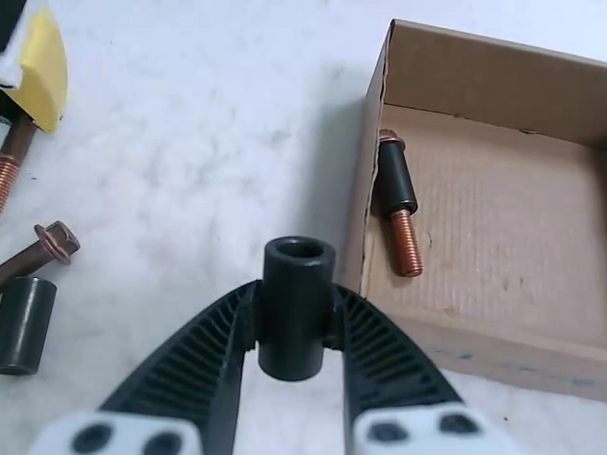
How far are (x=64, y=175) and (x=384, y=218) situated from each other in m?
0.157

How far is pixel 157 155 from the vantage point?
224 millimetres

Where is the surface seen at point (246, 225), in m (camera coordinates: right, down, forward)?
(-0.027, -0.001, 0.209)

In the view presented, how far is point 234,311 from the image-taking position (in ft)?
0.377

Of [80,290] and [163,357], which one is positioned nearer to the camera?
[163,357]

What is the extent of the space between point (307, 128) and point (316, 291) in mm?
144

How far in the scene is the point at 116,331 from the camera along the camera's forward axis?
18.0cm

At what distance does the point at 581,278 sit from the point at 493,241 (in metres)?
0.044

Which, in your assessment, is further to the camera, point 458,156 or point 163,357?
point 458,156

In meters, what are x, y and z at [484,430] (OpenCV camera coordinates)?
(0.031, 0.035, 0.073)

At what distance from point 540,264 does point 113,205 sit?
0.207 metres

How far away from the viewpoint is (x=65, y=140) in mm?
223

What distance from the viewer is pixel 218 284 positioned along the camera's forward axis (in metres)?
0.193

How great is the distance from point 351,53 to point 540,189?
13.8 cm

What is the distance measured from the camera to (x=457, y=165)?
0.766ft

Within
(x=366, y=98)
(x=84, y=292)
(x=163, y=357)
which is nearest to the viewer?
(x=163, y=357)

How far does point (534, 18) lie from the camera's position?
30.8 cm

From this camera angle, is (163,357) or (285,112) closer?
(163,357)

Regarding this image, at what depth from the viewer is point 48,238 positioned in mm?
182

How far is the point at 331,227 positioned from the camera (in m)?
0.212

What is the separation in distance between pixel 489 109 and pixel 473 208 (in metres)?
0.059

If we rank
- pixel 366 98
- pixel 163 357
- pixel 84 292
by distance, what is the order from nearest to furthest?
pixel 163 357 → pixel 84 292 → pixel 366 98

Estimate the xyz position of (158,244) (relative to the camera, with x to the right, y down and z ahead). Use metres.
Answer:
(-0.066, 0.008, 0.200)
